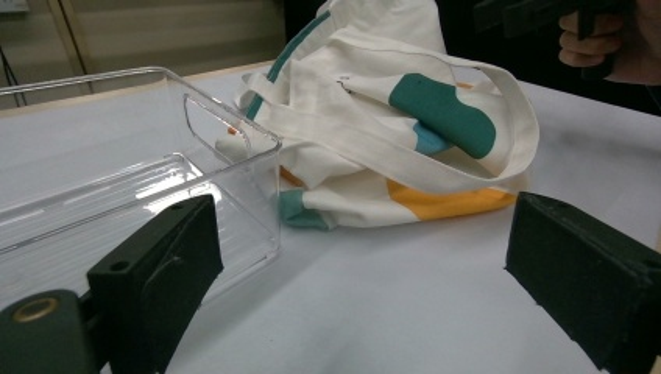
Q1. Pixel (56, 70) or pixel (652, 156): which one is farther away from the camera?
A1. Pixel (56, 70)

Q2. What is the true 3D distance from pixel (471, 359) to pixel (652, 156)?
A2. 14.1 inches

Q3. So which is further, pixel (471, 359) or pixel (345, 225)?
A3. Pixel (345, 225)

